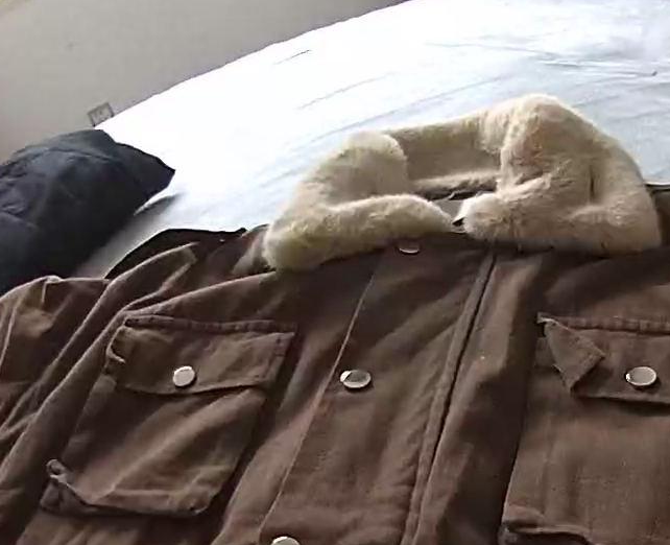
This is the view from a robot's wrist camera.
is the spot at (554, 446) more distant from the lens than the spot at (561, 79)
Yes or no? No.
Say the depth of the spot at (133, 377). Around 0.377 meters.
checking depth order, the spot at (454, 135) or the spot at (313, 344) nearer the camera? It's the spot at (313, 344).
Order the spot at (2, 357) and the spot at (136, 262) by distance to the camera: which is closest? Looks like the spot at (2, 357).
How far would I have to move to get from the spot at (561, 79) to the spot at (136, 262) in a straight line? Just about 0.512 meters.
